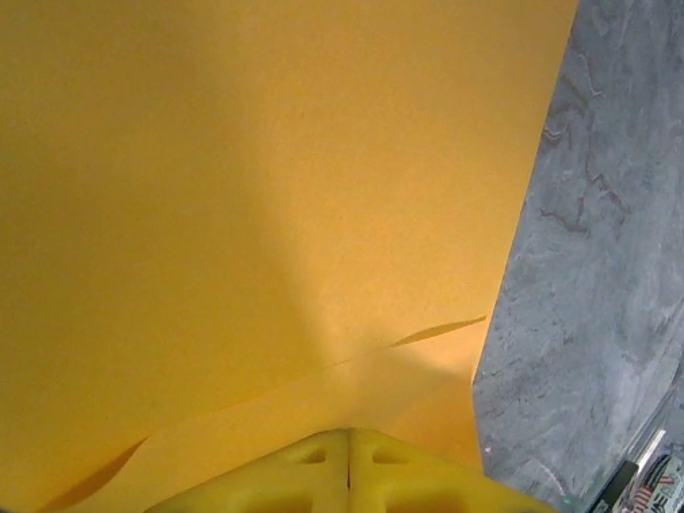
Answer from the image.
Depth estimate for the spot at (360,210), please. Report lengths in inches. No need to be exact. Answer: Approx. 3 in.
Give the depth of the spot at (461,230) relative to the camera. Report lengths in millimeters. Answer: Approx. 103 mm.
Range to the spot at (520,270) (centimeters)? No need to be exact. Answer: Approx. 13 cm.
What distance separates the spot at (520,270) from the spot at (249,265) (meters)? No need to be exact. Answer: Approx. 0.09 m.
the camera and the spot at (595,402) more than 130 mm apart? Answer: Yep.
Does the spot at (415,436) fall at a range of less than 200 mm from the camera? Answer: Yep.
